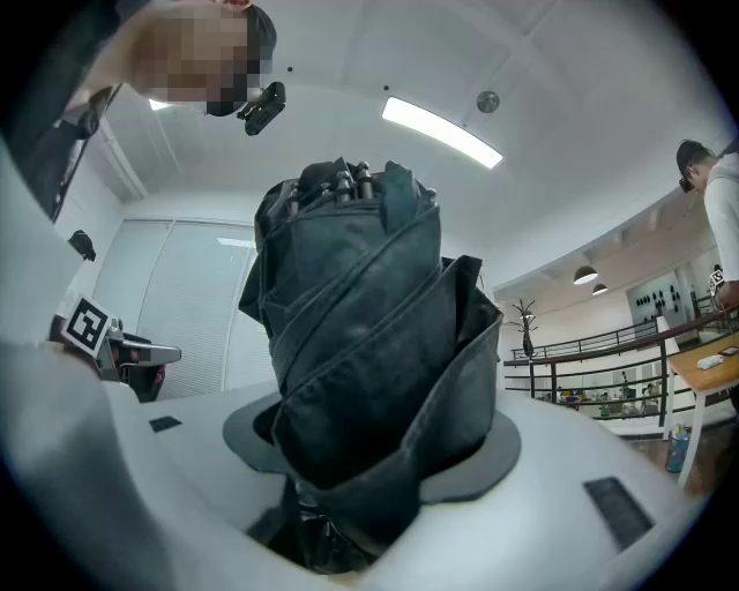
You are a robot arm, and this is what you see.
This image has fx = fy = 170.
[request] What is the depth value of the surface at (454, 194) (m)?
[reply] 2.26 m.
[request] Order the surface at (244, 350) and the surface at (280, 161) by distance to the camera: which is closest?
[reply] The surface at (244, 350).
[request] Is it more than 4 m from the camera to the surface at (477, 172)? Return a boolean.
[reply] False
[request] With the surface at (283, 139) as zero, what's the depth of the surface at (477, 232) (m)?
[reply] 1.12 m.
